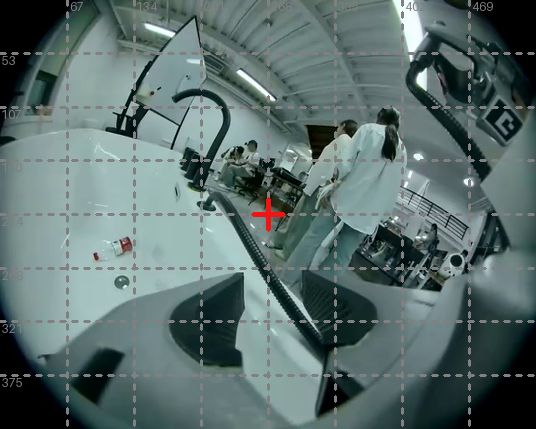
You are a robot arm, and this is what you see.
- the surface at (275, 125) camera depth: 411 centimeters
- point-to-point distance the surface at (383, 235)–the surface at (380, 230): 8 centimeters
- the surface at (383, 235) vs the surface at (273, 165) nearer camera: the surface at (383, 235)
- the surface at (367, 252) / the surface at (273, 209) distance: 211 centimeters
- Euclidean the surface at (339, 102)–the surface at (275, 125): 259 centimeters
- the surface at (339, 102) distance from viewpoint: 203 centimeters
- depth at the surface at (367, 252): 165 centimeters
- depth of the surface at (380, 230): 151 centimeters
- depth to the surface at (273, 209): 300 centimeters
